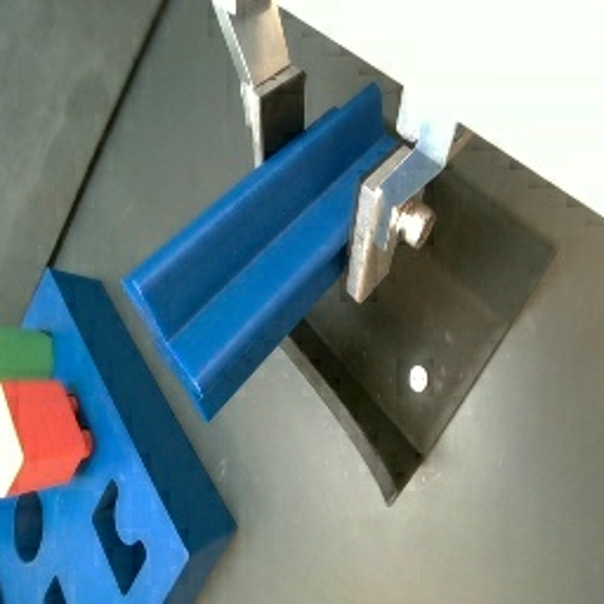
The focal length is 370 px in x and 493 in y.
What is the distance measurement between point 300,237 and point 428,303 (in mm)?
109

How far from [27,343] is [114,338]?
0.06 meters

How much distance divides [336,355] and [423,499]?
8.0 cm

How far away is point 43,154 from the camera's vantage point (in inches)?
14.40

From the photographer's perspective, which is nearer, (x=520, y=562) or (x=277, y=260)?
(x=277, y=260)

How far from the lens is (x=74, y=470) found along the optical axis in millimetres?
259

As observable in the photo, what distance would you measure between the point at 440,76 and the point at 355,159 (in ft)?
0.29

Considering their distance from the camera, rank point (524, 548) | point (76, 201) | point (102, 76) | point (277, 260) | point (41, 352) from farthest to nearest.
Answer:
point (76, 201)
point (102, 76)
point (41, 352)
point (524, 548)
point (277, 260)

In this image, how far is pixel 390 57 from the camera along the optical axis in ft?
0.26

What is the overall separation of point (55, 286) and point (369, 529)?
0.942 ft

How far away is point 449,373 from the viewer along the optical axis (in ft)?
0.67

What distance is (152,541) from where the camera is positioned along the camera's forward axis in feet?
0.77

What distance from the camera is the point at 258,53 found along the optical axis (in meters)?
0.13

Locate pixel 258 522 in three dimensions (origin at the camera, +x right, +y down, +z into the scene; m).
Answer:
(-0.025, 0.114, 0.256)

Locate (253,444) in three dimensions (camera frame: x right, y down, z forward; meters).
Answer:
(-0.030, 0.075, 0.264)

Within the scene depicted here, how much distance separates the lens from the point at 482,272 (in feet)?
0.63

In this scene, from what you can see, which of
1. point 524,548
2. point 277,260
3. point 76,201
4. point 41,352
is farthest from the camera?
point 76,201

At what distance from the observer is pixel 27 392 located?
0.25 metres

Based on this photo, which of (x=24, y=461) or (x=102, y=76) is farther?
(x=102, y=76)

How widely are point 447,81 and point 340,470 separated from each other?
0.20 meters

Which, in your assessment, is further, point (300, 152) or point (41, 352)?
point (41, 352)

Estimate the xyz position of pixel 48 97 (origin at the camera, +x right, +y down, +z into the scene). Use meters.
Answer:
(-0.238, -0.150, 0.353)

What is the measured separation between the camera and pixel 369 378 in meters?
0.22
